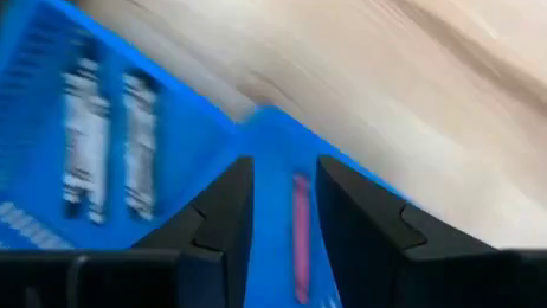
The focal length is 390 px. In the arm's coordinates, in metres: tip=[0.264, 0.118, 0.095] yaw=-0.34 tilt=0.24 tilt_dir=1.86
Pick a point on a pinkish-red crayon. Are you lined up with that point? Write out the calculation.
Pinkish-red crayon: at (301, 225)
Going straight down, the gripper lands at: (299, 106)
Gap right in the image ≈ 0.002 m
Gap up in the image ≈ -0.069 m
Image right, in the arm's axes = (cos(yaw), sin(yaw)) = (cos(-0.34), sin(-0.34)) = (0.943, -0.333)
Image up, in the arm's axes = (-sin(yaw), cos(yaw)) = (0.333, 0.943)
Move = gap right × image right + gap up × image up = 0.002 × (0.943, -0.333) + (-0.069) × (0.333, 0.943) = (-0.021, -0.066) m
New position = tip + move = (0.264, 0.118) + (-0.021, -0.066) = (0.243, 0.052) m
Distance to move = √((-0.021)² + (-0.066)²) = 0.069 m
Lined up (within 0.02 m)? 0.069 ≥ 0.02, so no
